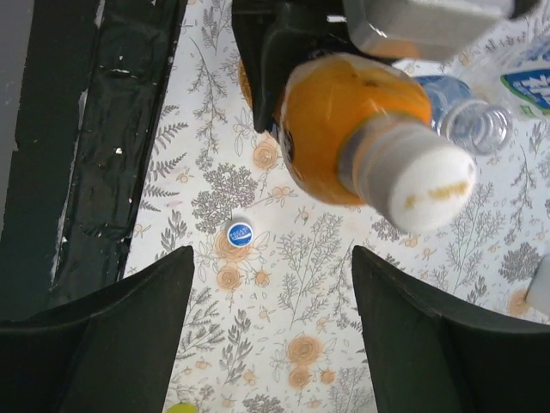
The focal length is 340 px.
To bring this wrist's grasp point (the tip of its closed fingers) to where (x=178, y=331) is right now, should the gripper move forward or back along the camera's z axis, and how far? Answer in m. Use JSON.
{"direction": "back", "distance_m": 0.023}

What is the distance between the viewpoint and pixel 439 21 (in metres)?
0.094

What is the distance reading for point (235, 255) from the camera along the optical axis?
38.9cm

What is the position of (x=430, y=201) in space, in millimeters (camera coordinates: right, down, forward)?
(45, -2, 97)

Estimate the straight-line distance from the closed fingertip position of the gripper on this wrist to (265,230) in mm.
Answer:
238

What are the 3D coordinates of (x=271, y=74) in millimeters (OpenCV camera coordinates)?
(-2, -67, 166)

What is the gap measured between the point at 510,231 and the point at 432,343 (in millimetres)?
458

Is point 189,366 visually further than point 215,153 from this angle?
Yes

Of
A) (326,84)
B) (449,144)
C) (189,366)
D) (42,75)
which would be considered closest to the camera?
(449,144)

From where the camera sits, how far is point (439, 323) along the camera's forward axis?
0.070 metres

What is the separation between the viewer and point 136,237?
366mm

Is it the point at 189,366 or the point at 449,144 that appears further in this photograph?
the point at 189,366

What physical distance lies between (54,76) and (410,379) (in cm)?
37.9

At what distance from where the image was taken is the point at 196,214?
1.216 ft

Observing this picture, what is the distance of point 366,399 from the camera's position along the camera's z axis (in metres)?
0.470

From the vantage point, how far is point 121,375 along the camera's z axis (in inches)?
3.17

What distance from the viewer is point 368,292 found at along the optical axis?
12.2 centimetres

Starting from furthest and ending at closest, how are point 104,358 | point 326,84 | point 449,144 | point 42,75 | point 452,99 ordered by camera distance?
point 42,75 → point 452,99 → point 326,84 → point 449,144 → point 104,358

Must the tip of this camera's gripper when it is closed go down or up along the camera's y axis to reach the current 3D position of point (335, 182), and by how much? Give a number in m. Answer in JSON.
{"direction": "up", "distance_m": 0.029}

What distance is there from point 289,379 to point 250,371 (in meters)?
0.054

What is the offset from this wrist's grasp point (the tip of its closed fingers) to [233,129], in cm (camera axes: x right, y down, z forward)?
(-4.3, -10.4, 20.6)

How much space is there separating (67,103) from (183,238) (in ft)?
0.576

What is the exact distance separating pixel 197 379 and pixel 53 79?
370 millimetres

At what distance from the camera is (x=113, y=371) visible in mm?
76

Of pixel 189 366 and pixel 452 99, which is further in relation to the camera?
pixel 189 366

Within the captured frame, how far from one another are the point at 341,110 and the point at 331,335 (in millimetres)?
376

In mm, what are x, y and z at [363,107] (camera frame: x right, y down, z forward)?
(30, -35, 116)
